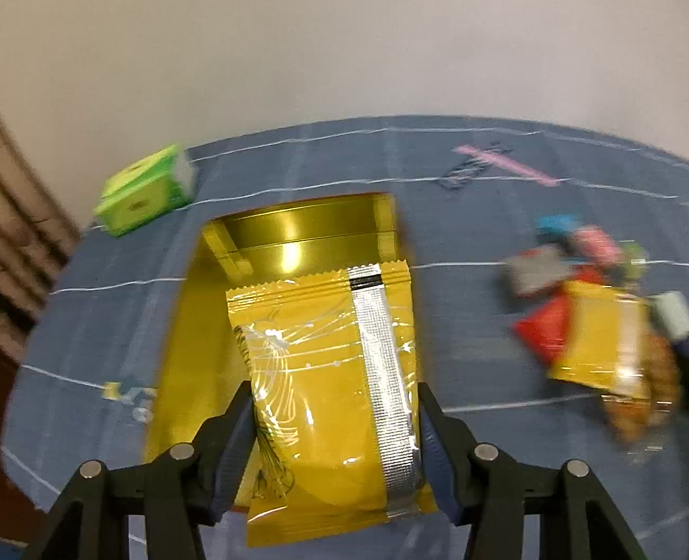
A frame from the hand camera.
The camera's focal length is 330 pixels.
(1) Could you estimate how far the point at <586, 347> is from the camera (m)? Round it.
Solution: 0.18
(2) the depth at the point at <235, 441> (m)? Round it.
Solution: 0.08
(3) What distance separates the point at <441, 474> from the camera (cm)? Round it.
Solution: 7
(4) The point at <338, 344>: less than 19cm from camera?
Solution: Yes
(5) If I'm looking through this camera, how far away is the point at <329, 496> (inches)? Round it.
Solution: 3
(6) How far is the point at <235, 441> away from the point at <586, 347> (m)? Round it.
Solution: 0.22
